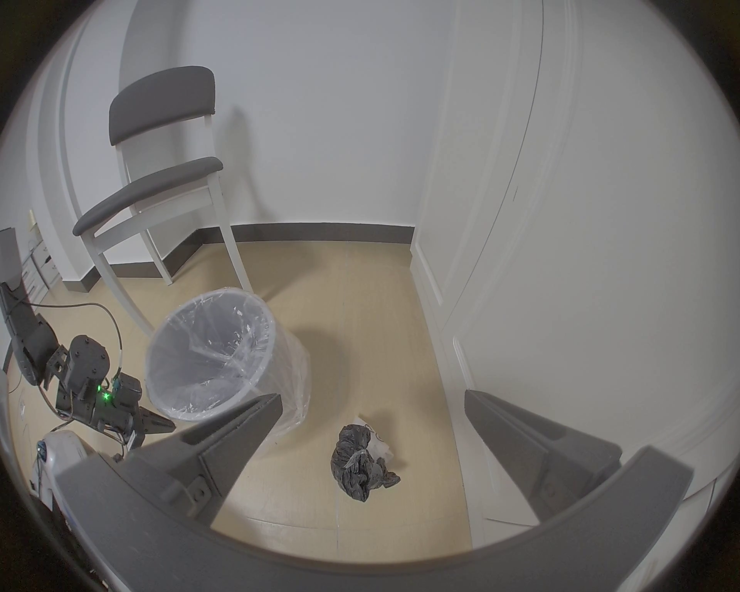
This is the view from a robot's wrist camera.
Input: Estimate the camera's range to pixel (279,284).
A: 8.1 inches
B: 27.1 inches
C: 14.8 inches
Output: B
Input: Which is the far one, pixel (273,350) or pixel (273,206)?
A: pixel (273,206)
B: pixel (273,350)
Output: A
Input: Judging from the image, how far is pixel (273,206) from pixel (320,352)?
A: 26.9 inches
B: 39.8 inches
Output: A
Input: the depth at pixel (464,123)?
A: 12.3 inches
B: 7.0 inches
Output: A
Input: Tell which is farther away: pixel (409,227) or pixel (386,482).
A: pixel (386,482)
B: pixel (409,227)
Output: B
